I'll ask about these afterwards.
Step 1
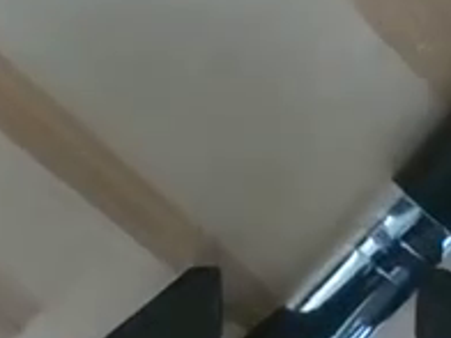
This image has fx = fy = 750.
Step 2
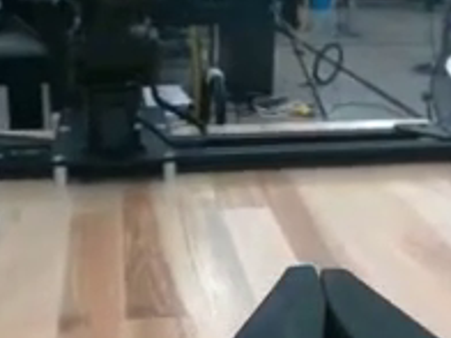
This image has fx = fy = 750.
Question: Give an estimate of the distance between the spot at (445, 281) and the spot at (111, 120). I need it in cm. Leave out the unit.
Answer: 36.4

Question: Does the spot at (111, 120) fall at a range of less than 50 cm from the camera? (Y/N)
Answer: N

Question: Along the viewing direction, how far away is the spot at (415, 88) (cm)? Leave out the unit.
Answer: 417.7

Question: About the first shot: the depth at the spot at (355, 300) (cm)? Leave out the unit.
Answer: 10.0

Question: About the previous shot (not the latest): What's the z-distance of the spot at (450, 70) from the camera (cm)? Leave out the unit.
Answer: 9.8

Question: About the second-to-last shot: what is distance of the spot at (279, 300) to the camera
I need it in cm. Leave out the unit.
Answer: 10.8

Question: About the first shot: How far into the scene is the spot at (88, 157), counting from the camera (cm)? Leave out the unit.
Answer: 9.9

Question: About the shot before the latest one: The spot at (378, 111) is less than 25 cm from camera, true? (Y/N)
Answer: Y

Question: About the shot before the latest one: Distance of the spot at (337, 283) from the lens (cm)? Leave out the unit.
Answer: 10.1

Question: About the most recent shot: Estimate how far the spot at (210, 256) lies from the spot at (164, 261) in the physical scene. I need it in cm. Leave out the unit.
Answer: 3.5

